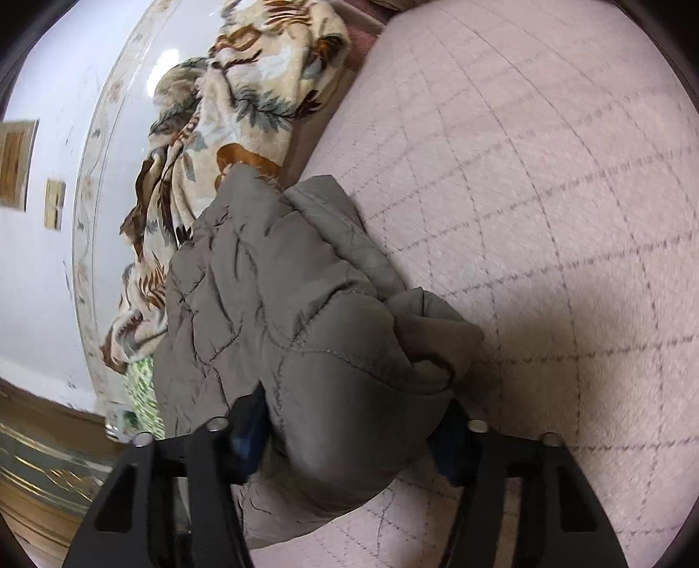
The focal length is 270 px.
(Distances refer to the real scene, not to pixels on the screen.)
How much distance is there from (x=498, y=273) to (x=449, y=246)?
0.110 ft

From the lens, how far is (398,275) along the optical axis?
15.2cm

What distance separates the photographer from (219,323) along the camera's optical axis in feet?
0.554

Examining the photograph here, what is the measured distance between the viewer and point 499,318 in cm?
10.0

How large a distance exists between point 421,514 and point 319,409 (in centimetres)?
9.8

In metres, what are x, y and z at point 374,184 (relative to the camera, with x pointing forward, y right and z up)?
(0.197, 0.023, 0.092)

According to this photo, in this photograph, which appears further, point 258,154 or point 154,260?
point 154,260

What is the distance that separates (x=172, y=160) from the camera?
39.0 centimetres

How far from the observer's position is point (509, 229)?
99 millimetres

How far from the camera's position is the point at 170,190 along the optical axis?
0.401 metres

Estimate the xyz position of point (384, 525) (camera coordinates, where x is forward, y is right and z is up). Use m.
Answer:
(0.119, 0.024, -0.137)

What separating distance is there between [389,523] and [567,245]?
0.170 metres

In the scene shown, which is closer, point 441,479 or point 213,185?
point 441,479

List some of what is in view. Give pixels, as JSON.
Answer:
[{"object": "white wall", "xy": [36, 262]}]

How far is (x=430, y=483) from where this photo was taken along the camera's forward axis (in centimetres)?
10.7

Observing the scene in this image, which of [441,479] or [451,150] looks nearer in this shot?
[441,479]

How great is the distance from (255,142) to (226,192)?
6.57 inches

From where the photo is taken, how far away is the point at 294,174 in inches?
15.21
